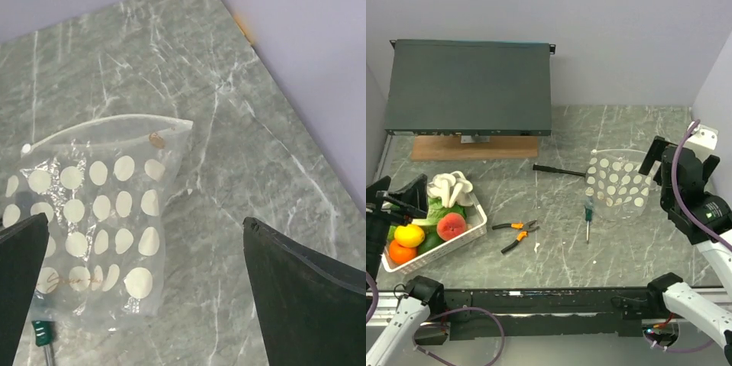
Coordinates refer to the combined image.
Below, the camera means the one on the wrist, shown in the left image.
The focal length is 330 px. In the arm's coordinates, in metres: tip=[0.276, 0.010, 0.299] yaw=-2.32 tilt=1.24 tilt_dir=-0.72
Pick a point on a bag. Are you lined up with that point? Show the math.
Bag: pixel (93, 220)
Where the gripper would land if lowered straight down: (173, 279)
Error right in the image ≈ -0.095 m
Error up in the image ≈ 0.066 m
Image right, in the arm's axes = (cos(yaw), sin(yaw)) = (cos(-2.32), sin(-2.32)) = (-0.681, -0.732)
Image up, in the arm's axes = (-sin(yaw), cos(yaw)) = (0.732, -0.681)
Move = error right × image right + error up × image up = -0.095 × (-0.681, -0.732) + 0.066 × (0.732, -0.681) = (0.113, 0.025) m
New position = tip + move = (0.276, 0.010) + (0.113, 0.025) = (0.389, 0.035) m
Length of the move = √(0.113² + 0.025²) = 0.116 m
Lined up (within 0.02 m)? 0.116 ≥ 0.02, so no
